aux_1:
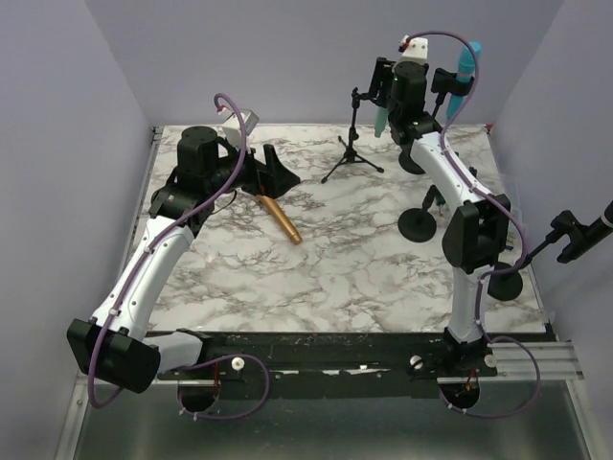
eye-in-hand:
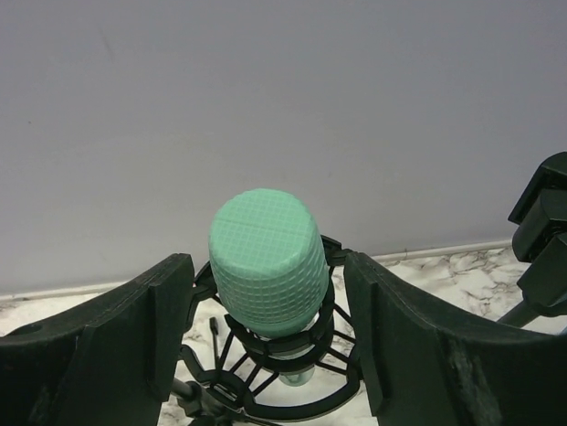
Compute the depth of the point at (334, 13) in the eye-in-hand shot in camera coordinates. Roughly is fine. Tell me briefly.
Around 23 centimeters.

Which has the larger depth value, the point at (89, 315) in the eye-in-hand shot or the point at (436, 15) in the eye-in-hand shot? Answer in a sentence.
The point at (436, 15) in the eye-in-hand shot sits farther back.

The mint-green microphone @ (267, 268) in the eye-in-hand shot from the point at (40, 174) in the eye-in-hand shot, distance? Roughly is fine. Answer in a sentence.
My estimate is 31 centimeters.

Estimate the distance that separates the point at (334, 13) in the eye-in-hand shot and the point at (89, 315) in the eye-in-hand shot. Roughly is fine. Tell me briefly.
roughly 23 centimeters

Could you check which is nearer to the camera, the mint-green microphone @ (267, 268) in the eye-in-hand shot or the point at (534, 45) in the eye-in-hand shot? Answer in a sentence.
The mint-green microphone @ (267, 268) in the eye-in-hand shot is in front.

